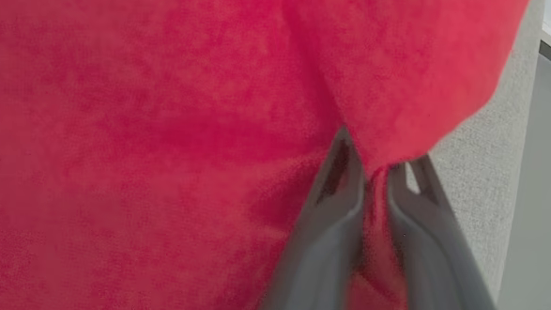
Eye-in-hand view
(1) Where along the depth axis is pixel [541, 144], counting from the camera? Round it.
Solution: ~0.74 metres
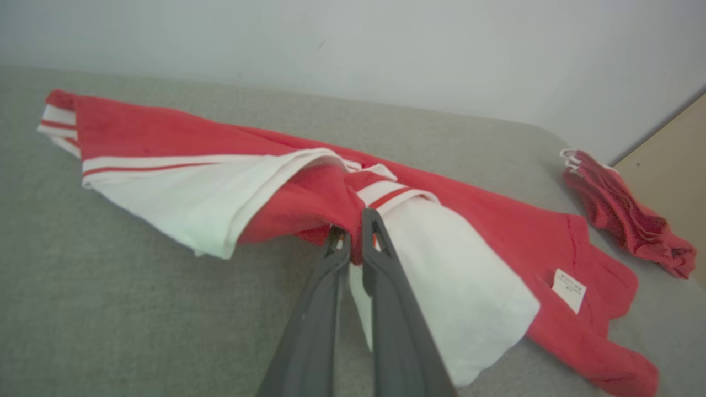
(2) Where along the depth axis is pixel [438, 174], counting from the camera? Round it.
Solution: ~0.27 metres
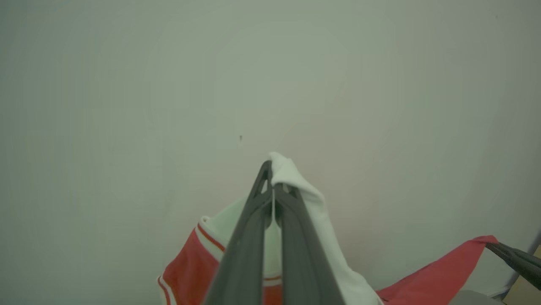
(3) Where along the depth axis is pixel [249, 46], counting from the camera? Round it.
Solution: ~0.29 metres
